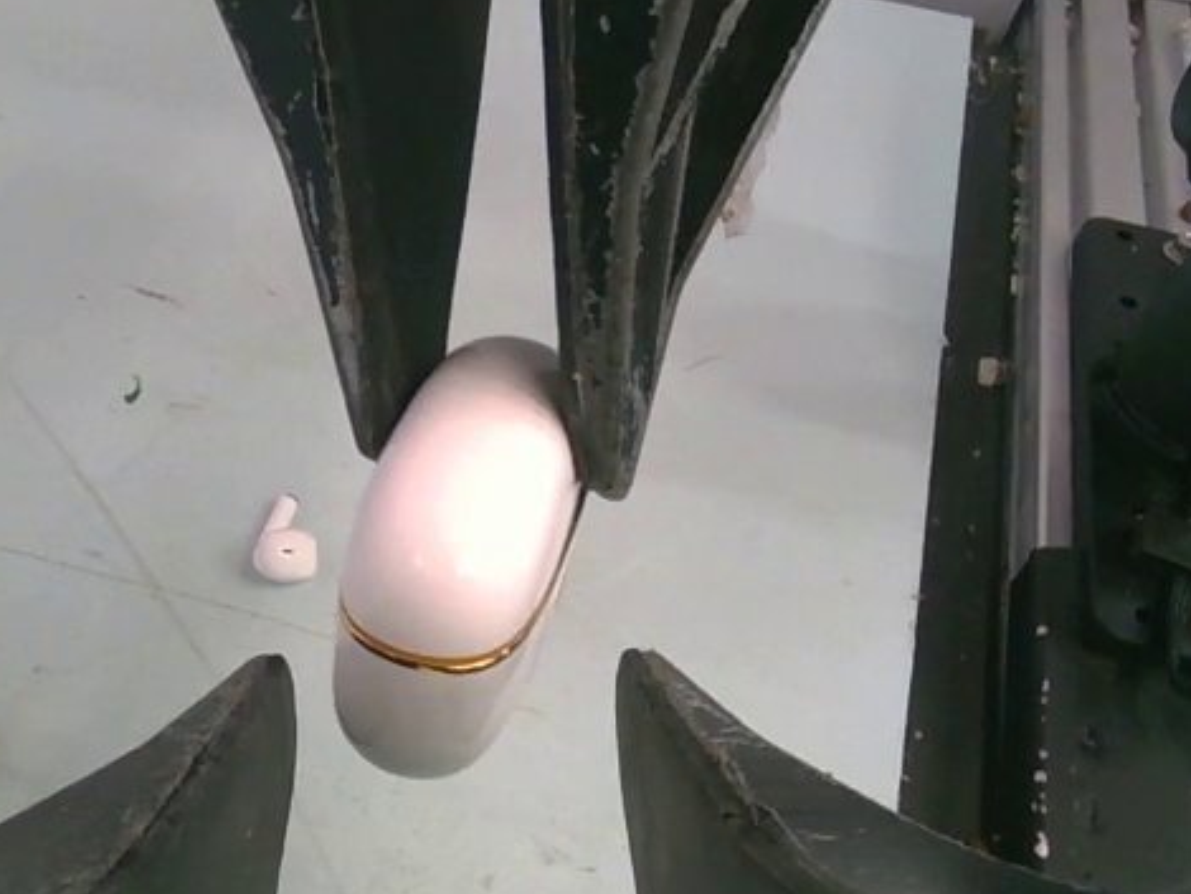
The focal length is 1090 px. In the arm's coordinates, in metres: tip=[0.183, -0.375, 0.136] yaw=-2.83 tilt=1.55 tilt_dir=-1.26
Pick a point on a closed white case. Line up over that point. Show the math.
Closed white case: pixel (457, 517)
Where the gripper would land: (443, 673)
Offset right in the picture ≈ 0.001 m
Offset up in the picture ≈ -0.003 m
Picture right, in the arm's axes = (cos(yaw), sin(yaw)) = (cos(-2.83), sin(-2.83)) = (-0.952, -0.307)
Picture up, in the arm's axes = (-sin(yaw), cos(yaw)) = (0.307, -0.952)
Move = offset right × picture right + offset up × picture up = 0.001 × (-0.952, -0.307) + (-0.003) × (0.307, -0.952) = (-0.002, 0.003) m
Goal = tip + move = (0.183, -0.375) + (-0.002, 0.003) = (0.181, -0.372) m
Distance to move = √((-0.002)² + 0.003²) = 0.004 m
Lined up to begin with (within 0.02 m)? 0.004 < 0.02, so yes
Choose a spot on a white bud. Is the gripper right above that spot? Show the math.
White bud: pixel (282, 543)
Where the gripper would land: (443, 673)
Offset right in the picture ≈ -0.044 m
Offset up in the picture ≈ 0.117 m
Picture right, in the arm's axes = (cos(yaw), sin(yaw)) = (cos(-2.83), sin(-2.83)) = (-0.952, -0.307)
Picture up, in the arm's axes = (-sin(yaw), cos(yaw)) = (0.307, -0.952)
Move = offset right × picture right + offset up × picture up = -0.044 × (-0.952, -0.307) + 0.117 × (0.307, -0.952) = (0.078, -0.098) m
Goal = tip + move = (0.183, -0.375) + (0.078, -0.098) = (0.261, -0.473) m
Distance to move = √(0.078² + (-0.098)²) = 0.125 m
Lined up (within 0.02 m)? 0.125 ≥ 0.02, so no
